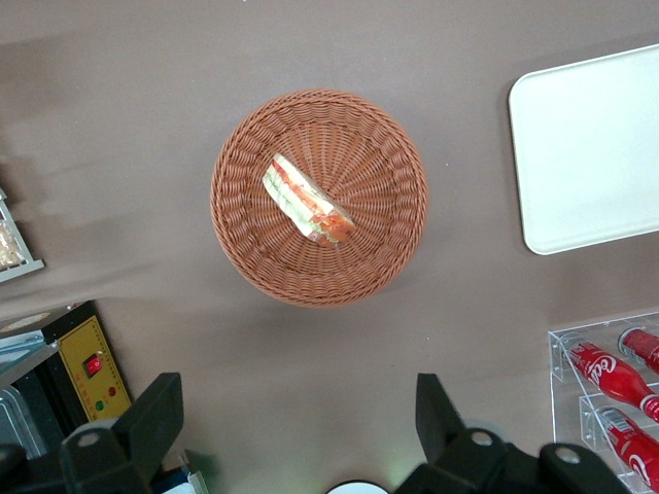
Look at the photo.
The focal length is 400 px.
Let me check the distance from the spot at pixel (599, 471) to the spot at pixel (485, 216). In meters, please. 0.547 m.
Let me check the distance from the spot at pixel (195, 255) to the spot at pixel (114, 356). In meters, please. 0.217 m.
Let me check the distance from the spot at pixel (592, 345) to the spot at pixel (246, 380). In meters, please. 0.548 m.
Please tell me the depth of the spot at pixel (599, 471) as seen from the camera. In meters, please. 0.091 m.
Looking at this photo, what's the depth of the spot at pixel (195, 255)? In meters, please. 0.605 m.
